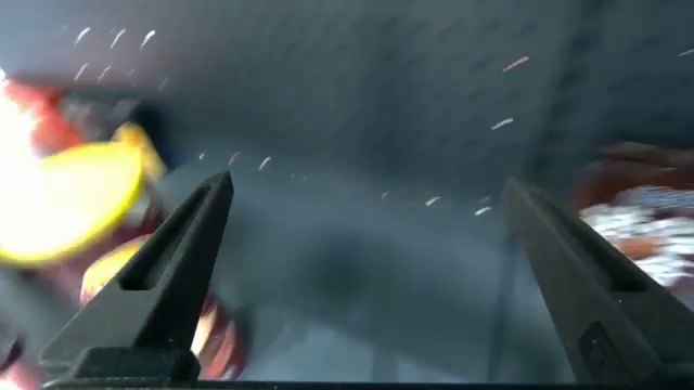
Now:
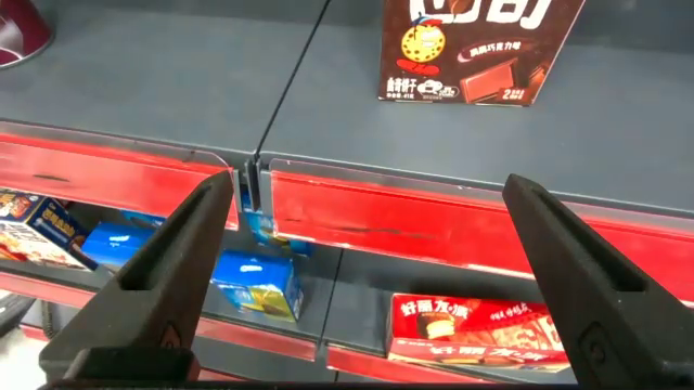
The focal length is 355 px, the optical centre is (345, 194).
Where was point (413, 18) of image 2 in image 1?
out of view
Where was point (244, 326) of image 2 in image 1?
out of view
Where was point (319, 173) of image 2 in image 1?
out of view
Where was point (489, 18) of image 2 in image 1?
out of view
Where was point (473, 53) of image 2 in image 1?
out of view
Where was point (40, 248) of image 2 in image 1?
out of view
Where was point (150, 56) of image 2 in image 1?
out of view
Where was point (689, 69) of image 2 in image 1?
out of view
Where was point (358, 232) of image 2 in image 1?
out of view
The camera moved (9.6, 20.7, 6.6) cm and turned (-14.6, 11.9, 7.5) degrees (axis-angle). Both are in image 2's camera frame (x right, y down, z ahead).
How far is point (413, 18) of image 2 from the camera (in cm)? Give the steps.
In image 1: out of view, so can't triangulate
Estimated depth ≈ 18.4 cm
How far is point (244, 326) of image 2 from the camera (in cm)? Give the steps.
In image 1: out of view, so can't triangulate
Estimated depth ≈ 53.1 cm
